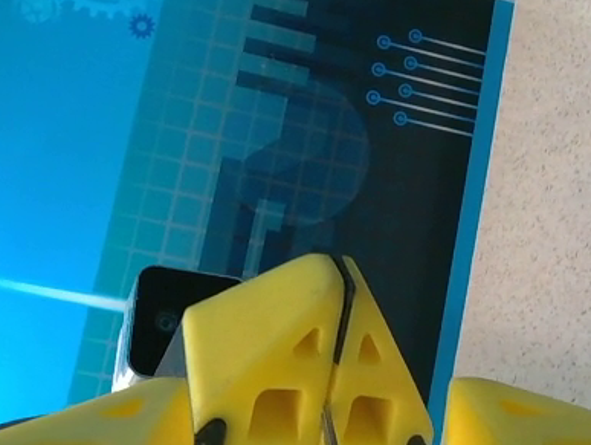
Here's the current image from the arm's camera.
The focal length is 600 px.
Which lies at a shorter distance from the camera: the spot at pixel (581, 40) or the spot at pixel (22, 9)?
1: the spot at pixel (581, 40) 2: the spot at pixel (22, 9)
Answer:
1: the spot at pixel (581, 40)
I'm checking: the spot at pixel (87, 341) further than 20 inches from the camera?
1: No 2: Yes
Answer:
2: Yes
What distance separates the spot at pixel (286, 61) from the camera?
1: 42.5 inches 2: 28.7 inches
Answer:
2: 28.7 inches
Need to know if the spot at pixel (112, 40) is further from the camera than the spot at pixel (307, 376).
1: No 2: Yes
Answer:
2: Yes
